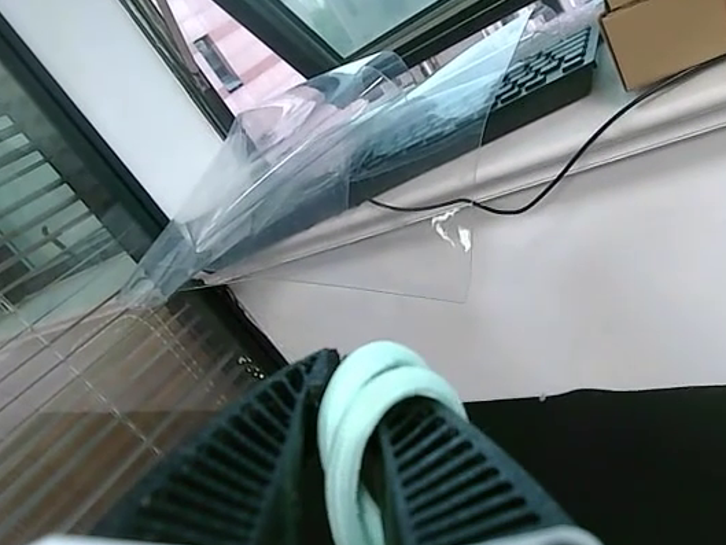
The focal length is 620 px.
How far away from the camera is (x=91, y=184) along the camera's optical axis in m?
0.657

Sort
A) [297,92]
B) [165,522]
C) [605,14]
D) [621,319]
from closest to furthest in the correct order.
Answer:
[165,522], [605,14], [621,319], [297,92]

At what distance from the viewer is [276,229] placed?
1.782ft

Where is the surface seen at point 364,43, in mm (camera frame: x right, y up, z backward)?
(2, 307, -831)

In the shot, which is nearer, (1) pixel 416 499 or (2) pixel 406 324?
(1) pixel 416 499

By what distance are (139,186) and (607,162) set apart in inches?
18.67

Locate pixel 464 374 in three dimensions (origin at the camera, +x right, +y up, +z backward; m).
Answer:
(0.099, -0.099, -0.597)

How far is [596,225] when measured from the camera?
43.3 centimetres

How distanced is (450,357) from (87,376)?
0.371 meters

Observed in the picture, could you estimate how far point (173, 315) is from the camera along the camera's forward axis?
0.718 meters

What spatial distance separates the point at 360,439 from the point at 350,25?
794mm

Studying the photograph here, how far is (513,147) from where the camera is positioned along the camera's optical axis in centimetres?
42.0

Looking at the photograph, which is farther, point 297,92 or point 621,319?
point 297,92

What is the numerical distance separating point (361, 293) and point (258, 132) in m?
0.246

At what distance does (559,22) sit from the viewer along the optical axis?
490mm

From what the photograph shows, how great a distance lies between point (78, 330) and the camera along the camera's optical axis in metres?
0.652

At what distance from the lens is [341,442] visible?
0.358 feet
